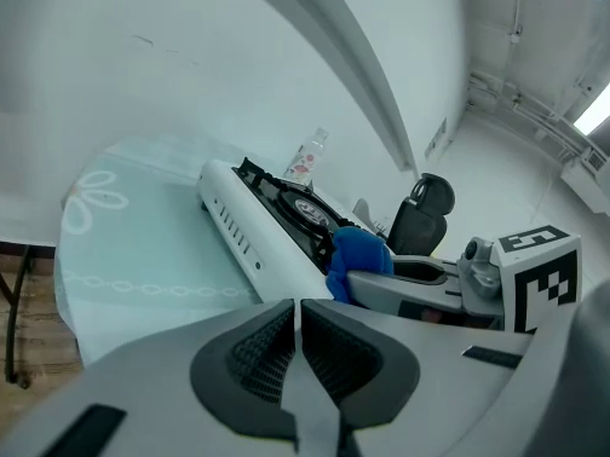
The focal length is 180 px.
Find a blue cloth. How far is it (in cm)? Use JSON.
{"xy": [361, 250], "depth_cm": 15.5}
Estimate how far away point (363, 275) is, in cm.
14.8
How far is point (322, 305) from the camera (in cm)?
9.5
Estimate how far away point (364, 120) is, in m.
1.149
